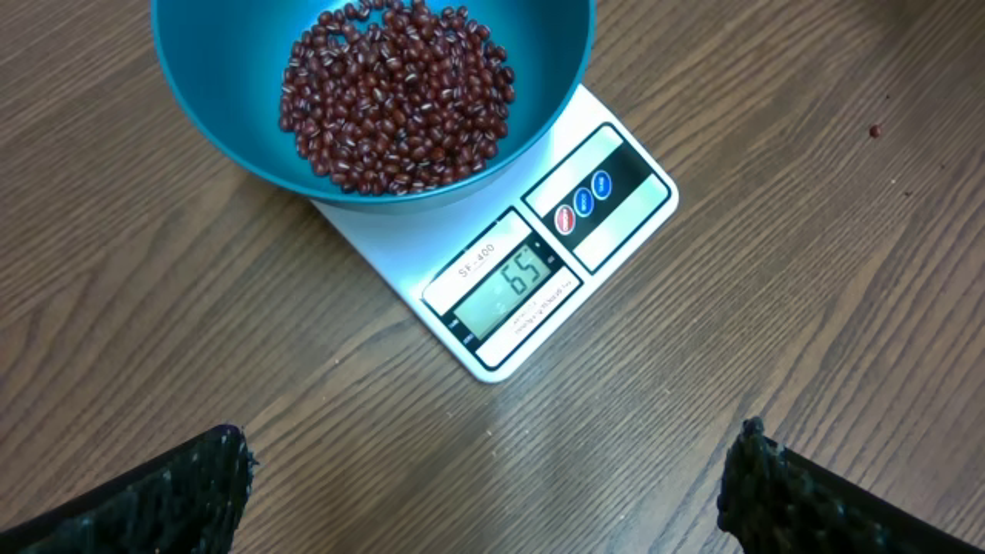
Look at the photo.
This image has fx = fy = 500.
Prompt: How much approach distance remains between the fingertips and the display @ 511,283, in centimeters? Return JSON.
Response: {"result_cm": 16.0}

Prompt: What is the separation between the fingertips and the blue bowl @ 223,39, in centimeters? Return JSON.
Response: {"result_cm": 21.5}

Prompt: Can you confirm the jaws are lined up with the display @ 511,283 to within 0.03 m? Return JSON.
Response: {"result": false}

